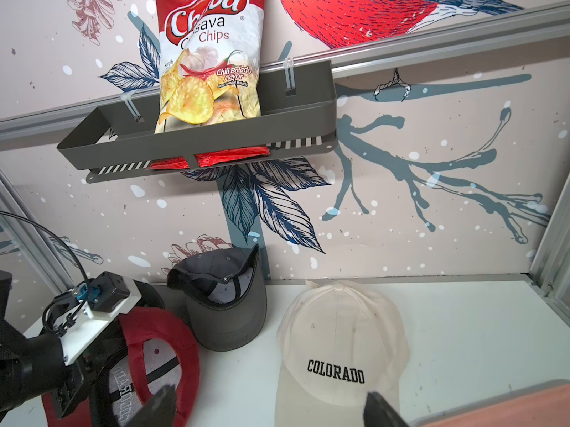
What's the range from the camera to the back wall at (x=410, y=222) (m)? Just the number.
0.535
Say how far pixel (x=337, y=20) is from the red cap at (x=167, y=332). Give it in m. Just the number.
0.517
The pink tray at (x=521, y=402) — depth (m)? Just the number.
0.336
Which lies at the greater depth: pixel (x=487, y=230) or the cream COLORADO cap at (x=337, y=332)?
pixel (x=487, y=230)
